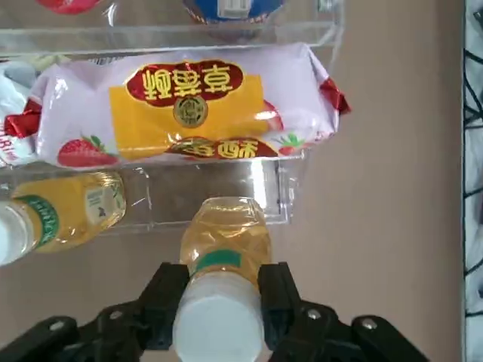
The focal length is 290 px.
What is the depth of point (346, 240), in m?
0.36
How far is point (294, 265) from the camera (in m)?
0.36
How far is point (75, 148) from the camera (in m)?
0.15
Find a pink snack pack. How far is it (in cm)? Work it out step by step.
Pixel: (180, 106)
Endpoints: (40, 115), (343, 96)
Span in pixels = sqrt((343 - 40)^2 + (115 - 96)^2) = 304 px
Physical span ≈ 16.3 cm
Distance = focal length * physical span / span in pixels = 290 * 16.3 / 304 = 15.5 cm
